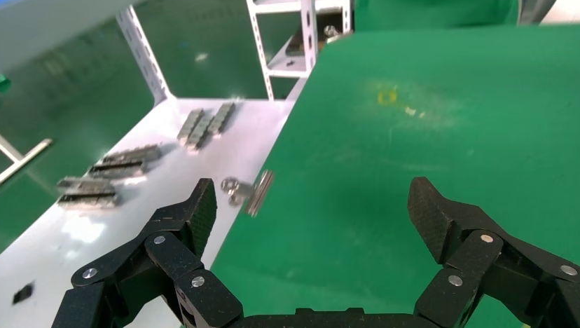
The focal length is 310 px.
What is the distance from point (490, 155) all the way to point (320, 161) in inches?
8.81

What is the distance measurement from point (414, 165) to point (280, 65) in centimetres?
139.9

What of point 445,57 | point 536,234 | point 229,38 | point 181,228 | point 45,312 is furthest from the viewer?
point 229,38

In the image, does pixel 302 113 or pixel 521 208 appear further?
pixel 302 113

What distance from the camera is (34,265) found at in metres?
0.52

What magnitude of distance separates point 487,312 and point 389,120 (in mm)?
294

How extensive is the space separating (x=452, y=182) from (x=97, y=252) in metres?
0.56

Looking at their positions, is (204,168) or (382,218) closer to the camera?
(382,218)

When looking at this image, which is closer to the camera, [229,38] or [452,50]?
[452,50]

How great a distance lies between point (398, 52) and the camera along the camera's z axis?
2.095 feet

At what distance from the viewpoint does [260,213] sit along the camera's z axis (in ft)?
1.26

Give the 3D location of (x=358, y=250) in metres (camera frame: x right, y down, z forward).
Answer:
(0.073, 0.093, 0.327)

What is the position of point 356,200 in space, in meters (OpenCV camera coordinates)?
(0.082, 0.045, 0.378)

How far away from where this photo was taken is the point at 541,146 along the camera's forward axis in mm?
397

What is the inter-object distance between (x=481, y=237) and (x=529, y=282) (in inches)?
0.70

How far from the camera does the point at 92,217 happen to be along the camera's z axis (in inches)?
22.79

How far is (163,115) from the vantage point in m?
0.82

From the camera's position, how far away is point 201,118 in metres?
0.76

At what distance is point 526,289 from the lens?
95 millimetres

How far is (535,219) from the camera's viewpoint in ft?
1.06

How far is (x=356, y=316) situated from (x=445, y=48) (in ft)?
2.27

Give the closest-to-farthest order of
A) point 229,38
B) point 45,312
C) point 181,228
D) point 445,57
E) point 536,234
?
point 181,228, point 536,234, point 45,312, point 445,57, point 229,38

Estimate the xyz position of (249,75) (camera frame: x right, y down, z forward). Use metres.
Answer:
(-0.332, -0.718, 2.475)
